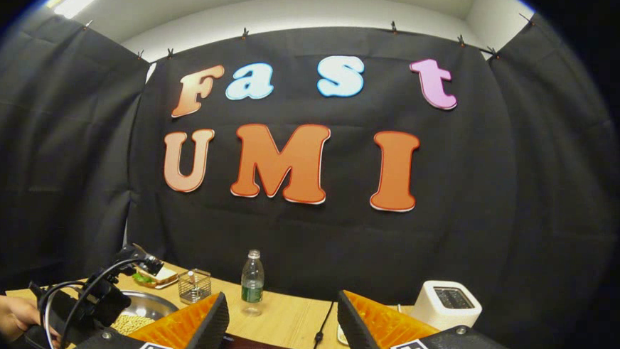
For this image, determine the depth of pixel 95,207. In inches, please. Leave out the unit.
27.5
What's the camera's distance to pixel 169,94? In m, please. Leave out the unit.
0.895
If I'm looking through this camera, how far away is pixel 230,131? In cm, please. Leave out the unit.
80.9
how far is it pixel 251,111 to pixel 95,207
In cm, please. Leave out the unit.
83.3
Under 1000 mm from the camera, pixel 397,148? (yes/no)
Yes.
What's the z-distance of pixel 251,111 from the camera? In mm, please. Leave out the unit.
800
